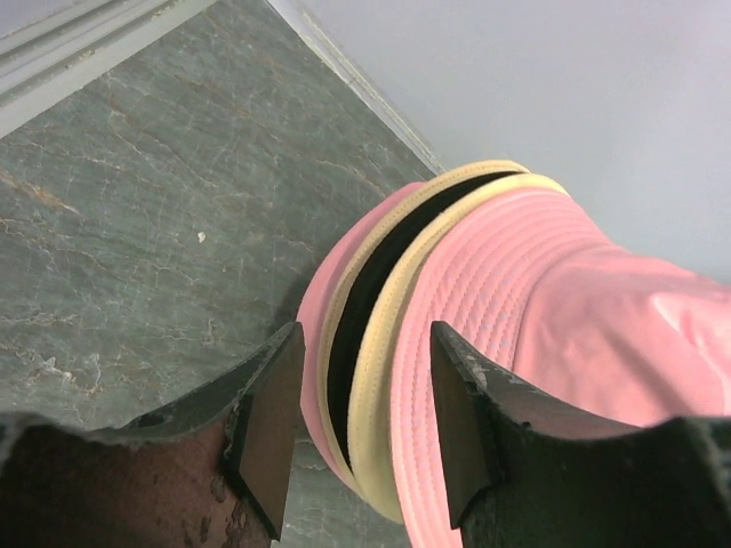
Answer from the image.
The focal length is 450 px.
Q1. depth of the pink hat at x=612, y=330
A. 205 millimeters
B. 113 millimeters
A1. A

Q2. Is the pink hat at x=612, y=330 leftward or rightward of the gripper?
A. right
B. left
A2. A

